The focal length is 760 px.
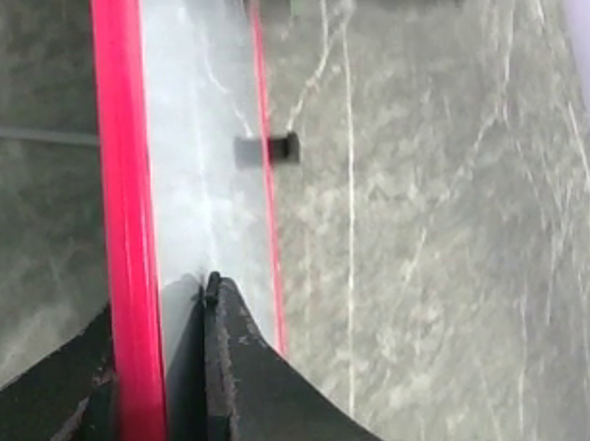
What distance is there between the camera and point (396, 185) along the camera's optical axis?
20.51 inches

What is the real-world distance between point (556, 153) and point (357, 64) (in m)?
0.300

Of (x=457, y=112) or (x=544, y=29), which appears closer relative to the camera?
(x=457, y=112)

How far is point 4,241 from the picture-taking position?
0.989 ft

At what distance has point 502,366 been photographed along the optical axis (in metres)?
0.605

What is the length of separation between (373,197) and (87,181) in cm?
21.9

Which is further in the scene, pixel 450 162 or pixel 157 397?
pixel 450 162

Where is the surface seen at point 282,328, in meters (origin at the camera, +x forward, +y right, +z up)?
(0.420, -0.008, -0.059)

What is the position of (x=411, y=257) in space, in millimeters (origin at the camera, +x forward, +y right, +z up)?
(526, 78, -25)

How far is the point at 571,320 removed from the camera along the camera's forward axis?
2.326ft

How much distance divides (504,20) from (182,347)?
0.622 metres

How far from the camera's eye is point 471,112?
2.006 feet

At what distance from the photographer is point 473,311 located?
1.906 ft

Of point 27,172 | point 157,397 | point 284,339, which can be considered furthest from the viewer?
point 284,339

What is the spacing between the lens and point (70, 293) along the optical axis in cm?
32.2

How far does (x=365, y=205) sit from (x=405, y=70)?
115mm

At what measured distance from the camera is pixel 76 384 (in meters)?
0.088

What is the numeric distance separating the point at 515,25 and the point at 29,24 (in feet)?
1.608

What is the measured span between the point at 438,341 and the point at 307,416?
0.471 m

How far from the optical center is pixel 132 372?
3.84 inches

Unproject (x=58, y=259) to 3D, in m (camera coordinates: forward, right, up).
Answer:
(0.320, -0.103, -0.017)

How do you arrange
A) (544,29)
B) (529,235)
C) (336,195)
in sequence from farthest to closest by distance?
(544,29), (529,235), (336,195)

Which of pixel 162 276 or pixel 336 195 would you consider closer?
pixel 162 276
